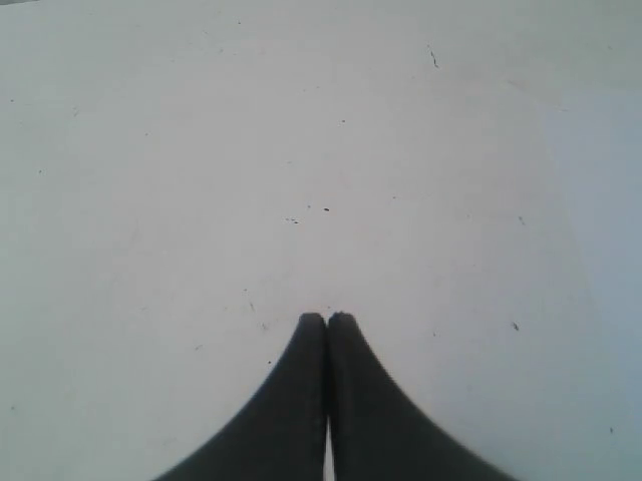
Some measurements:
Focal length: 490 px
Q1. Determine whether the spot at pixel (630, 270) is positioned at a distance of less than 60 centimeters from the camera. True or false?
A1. True

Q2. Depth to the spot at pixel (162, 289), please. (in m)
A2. 0.276 meters

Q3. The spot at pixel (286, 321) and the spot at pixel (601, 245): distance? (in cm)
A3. 17.5 centimeters

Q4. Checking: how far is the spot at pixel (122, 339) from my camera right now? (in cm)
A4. 25.5 centimeters

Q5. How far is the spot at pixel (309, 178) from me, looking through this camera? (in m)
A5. 0.333 meters

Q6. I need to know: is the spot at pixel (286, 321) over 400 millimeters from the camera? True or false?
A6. False

